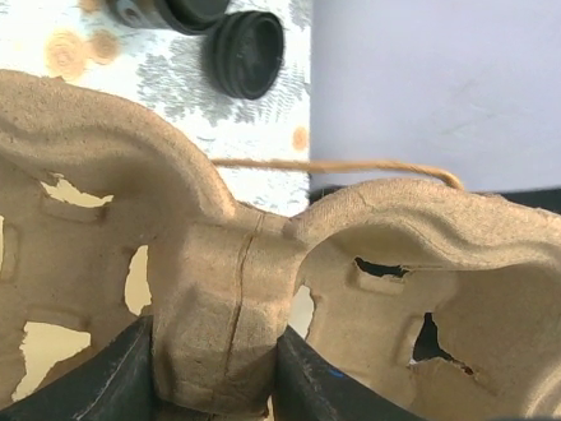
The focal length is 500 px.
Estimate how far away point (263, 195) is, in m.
0.670
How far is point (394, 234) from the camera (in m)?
0.126
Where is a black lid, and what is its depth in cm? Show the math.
Pixel: (245, 49)
Edges: (246, 12), (246, 97)
Size in the image = 97 - 12 = 85 px
Real size: about 8.4 cm
Distance = focal length * real size / size in the image = 500 * 8.4 / 85 = 49.4 cm
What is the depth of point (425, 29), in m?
0.608
